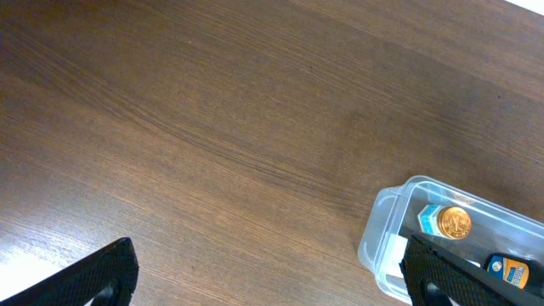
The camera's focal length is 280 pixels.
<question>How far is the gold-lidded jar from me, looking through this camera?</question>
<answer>13.4 in.</answer>
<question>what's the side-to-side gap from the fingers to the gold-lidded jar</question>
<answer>Looks like 8.9 in right.</answer>
